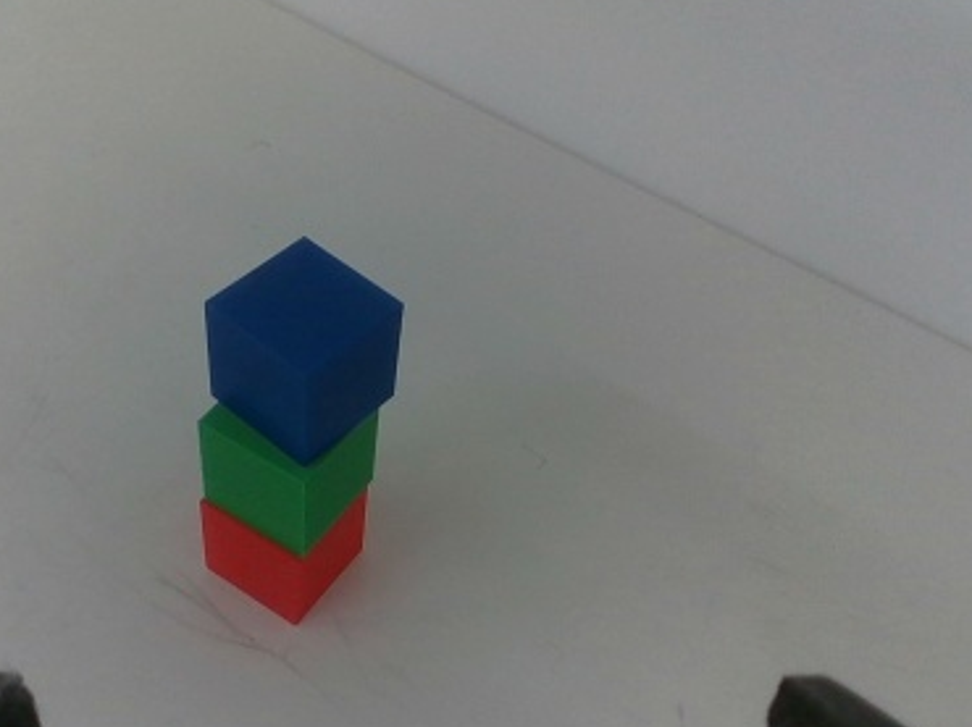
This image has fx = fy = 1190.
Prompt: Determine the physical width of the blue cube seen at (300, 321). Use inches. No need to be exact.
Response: 3 in or so.

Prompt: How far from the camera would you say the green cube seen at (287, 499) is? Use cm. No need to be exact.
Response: It's about 45 cm away.

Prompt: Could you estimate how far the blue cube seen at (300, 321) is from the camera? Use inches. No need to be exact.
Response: Somewhere near 16 in.

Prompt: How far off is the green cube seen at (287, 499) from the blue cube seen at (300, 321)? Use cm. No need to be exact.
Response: Best guess: 8 cm.

